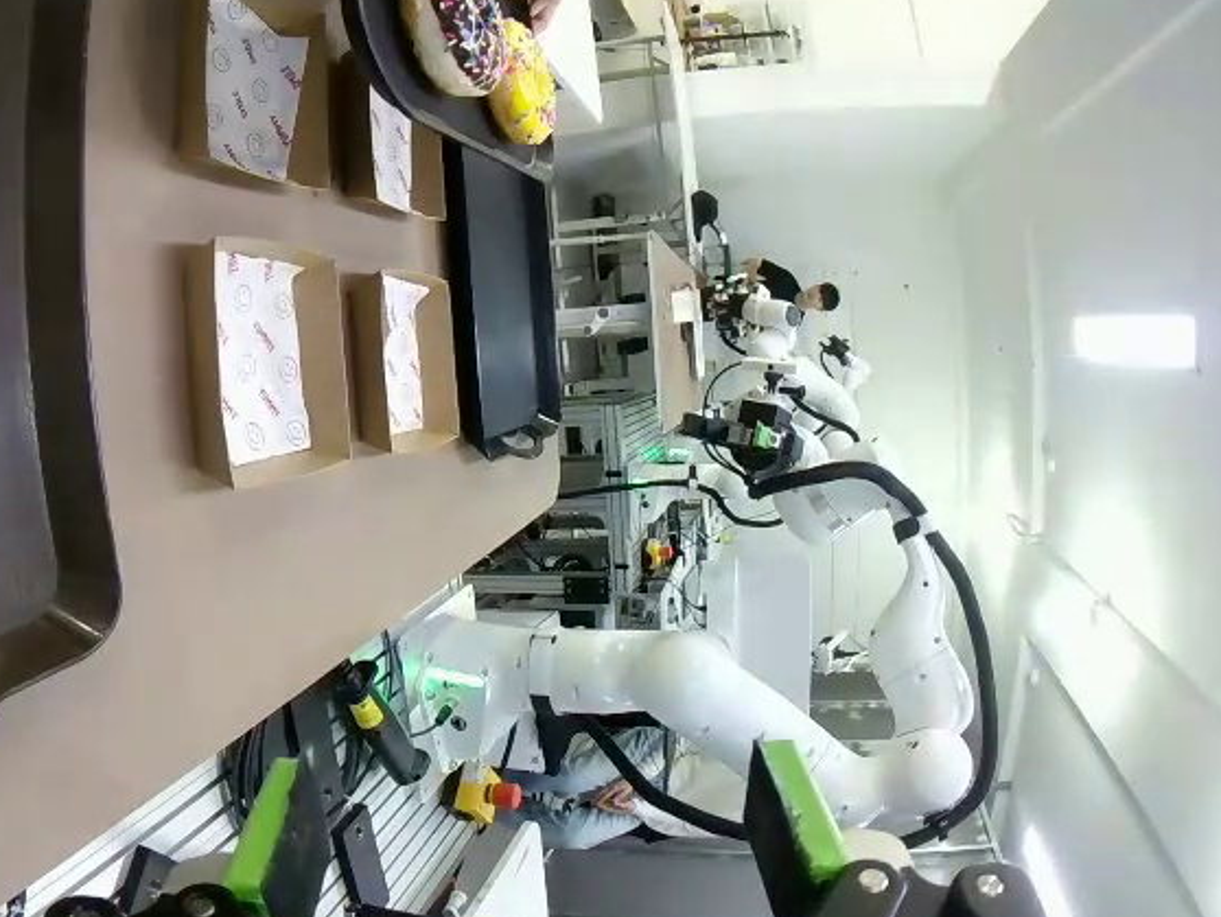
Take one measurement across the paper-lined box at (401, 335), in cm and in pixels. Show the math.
Real span ≈ 15.8 cm
Opposite edges: (397, 269), (410, 452)
Span in the image = sqrt((410 - 397)^2 + (452 - 269)^2) = 183 px
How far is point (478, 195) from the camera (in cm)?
82.4
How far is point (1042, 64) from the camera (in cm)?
239.0
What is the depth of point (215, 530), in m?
0.45
